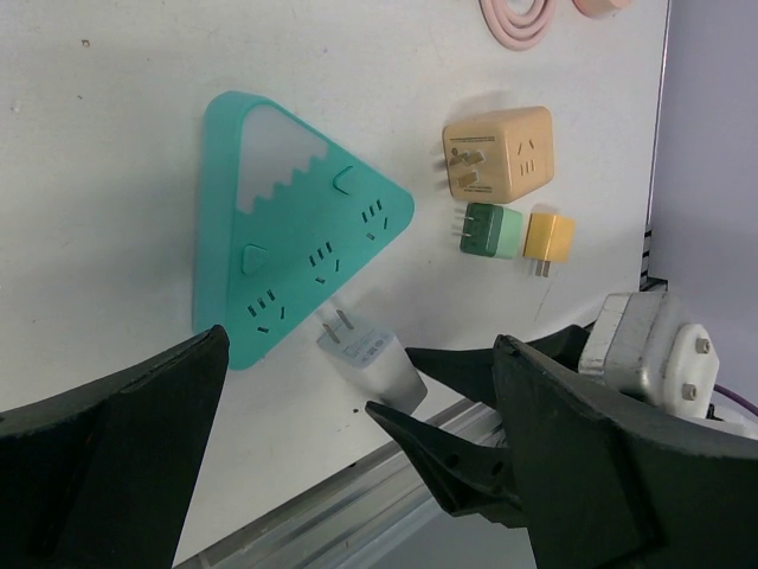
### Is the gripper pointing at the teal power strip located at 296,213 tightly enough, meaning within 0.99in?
No.

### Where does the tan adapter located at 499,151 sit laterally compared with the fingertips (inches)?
3.3in to the right.

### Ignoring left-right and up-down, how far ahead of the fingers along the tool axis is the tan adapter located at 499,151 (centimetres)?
Roughly 18.5cm.

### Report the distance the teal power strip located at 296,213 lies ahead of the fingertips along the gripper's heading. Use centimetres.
Roughly 9.5cm.

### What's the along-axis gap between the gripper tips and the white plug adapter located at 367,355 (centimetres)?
Roughly 6.3cm.

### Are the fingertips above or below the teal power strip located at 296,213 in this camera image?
Below.

